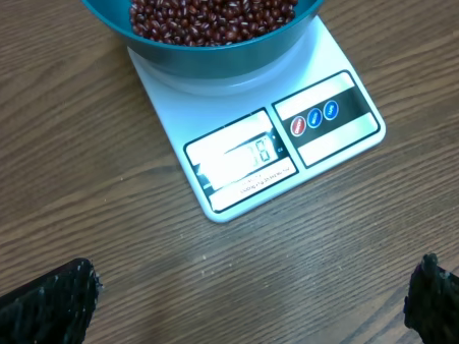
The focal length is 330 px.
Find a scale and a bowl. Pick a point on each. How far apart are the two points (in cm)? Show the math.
Scale: at (268, 125), depth ≈ 24.7 cm
Bowl: at (218, 62), depth ≈ 18.8 cm
Offset in the image plane ≈ 4.2 cm
Depth offset = 24.7 − 18.8 = 5.9 cm
Distance = √(offset in the image plane² + depth offset²) = √(4.2² + 5.9²) = 7.2 cm
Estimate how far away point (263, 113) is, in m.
0.248
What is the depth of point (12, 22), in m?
0.296
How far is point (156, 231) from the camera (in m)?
0.244
